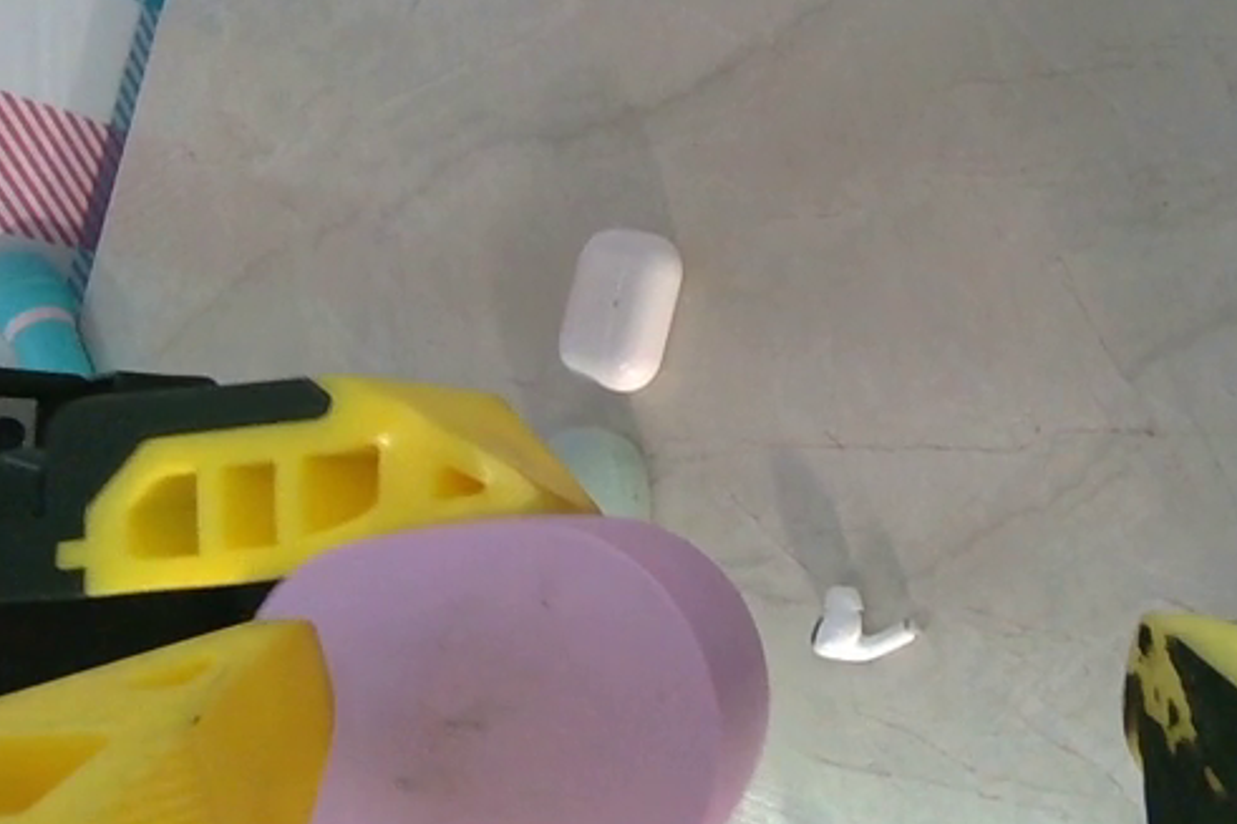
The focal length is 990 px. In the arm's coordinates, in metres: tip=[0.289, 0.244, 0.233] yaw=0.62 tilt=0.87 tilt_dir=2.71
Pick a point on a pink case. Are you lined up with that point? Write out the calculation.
Pink case: pixel (520, 709)
Going straight down, the gripper lands at: (744, 665)
Offset right in the image ≈ -0.025 m
Offset up in the image ≈ -0.004 m
Image right, in the arm's axes = (cos(yaw), sin(yaw)) = (cos(0.62), sin(0.62)) = (0.814, 0.581)
Image up, in the arm's axes = (-sin(yaw), cos(yaw)) = (-0.581, 0.814)
Move = offset right * image right + offset up * image up = -0.025 * (0.814, 0.581) + (-0.004) * (-0.581, 0.814) = (-0.018, -0.018) m
Target = tip + move = (0.289, 0.244) + (-0.018, -0.018) = (0.271, 0.226) m
Length of the move = sqrt((-0.018)^2 + (-0.018)^2) = 0.025 m
Lined up (within 0.02 m)? 0.025 >= 0.02, so no
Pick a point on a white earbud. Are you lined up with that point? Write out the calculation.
White earbud: pixel (845, 638)
Going straight down, the gripper lands at: (744, 665)
Offset right in the image ≈ -0.083 m, after correcting for the viewing angle (in raw pixels, the point is right of the landing spot)
Offset up in the image ≈ -0.011 m, after correcting for the viewing angle (in raw pixels, the point is above the landing spot)
Image right, in the arm's axes = (cos(yaw), sin(yaw)) = (cos(0.62), sin(0.62)) = (0.814, 0.581)
Image up, in the arm's axes = (-sin(yaw), cos(yaw)) = (-0.581, 0.814)
Move = offset right * image right + offset up * image up = -0.083 * (0.814, 0.581) + (-0.011) * (-0.581, 0.814) = (-0.061, -0.057) m
Target = tip + move = (0.289, 0.244) + (-0.061, -0.057) = (0.228, 0.187) m
Length of the move = sqrt((-0.061)^2 + (-0.057)^2) = 0.083 m
Lined up (within 0.02 m)? 0.083 >= 0.02, so no
